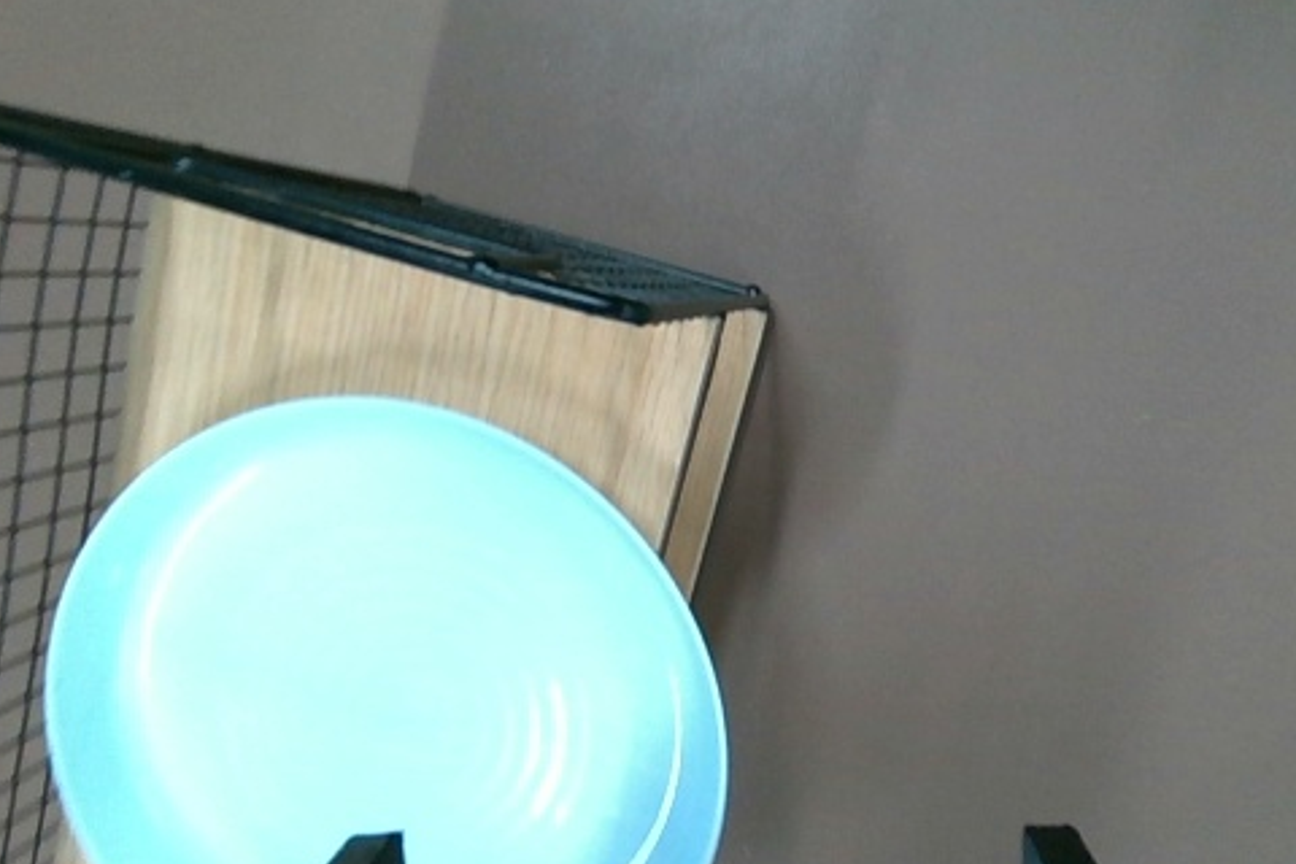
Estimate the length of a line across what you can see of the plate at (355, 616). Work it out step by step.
True size ≈ 17.7 cm
Edges: (67, 580), (711, 859)
Size in the image = √((711 - 67)² + (859 - 580)²) = 702 px
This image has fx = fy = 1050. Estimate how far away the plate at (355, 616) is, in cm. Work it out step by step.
Distance = focal length · true size / size in the image = 1050 · 17.7 / 702 = 26.5 cm
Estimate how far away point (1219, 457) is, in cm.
42.4
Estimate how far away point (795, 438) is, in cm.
43.3
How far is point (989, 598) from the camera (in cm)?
44.2
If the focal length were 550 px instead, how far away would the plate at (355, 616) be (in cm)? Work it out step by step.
Distance = focal length · true size / size in the image = 550 · 17.7 / 702 = 13.9 cm
